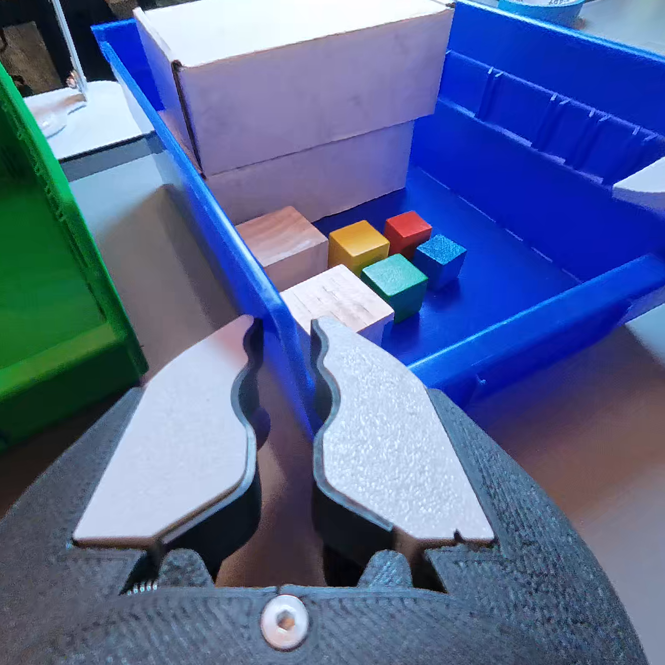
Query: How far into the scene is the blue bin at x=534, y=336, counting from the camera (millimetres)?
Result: 153 mm
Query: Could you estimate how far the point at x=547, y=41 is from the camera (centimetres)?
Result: 23.1 cm
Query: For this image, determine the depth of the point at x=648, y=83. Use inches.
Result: 8.0 in
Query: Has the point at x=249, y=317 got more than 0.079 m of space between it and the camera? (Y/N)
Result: Y
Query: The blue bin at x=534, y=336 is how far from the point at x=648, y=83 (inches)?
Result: 5.6 in
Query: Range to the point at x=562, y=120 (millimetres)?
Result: 235 mm
